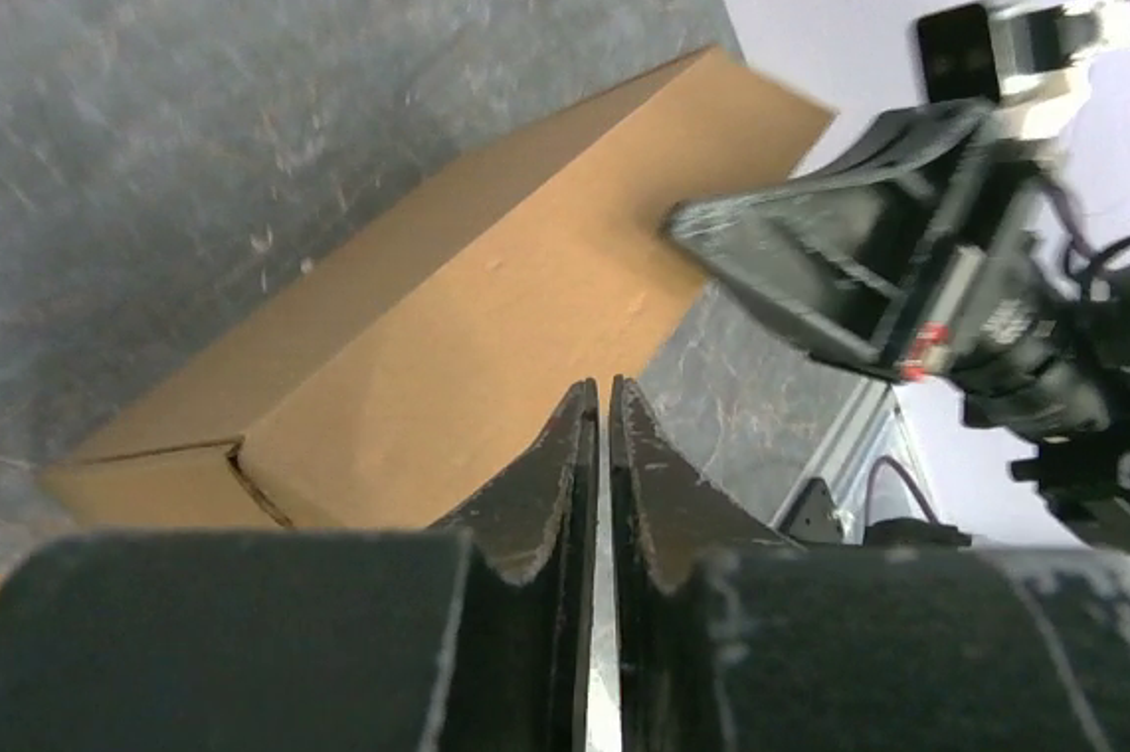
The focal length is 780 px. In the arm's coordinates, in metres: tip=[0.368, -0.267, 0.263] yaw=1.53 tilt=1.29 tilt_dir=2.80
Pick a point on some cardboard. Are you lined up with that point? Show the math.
Cardboard: pixel (398, 373)
Going straight down, the gripper lands at: (427, 420)
Error right in the image ≈ -0.005 m
Error up in the image ≈ 0.013 m
Image right, in the arm's axes = (cos(yaw), sin(yaw)) = (cos(1.53), sin(1.53)) = (0.041, 0.999)
Image up, in the arm's axes = (-sin(yaw), cos(yaw)) = (-0.999, 0.041)
Move = error right × image right + error up × image up = -0.005 × (0.041, 0.999) + 0.013 × (-0.999, 0.041) = (-0.013, -0.004) m
Goal = tip + move = (0.368, -0.267) + (-0.013, -0.004) = (0.355, -0.271) m
Length of the move = √((-0.013)² + (-0.004)²) = 0.014 m
Lined up (within 0.02 m)? 0.014 < 0.02, so yes
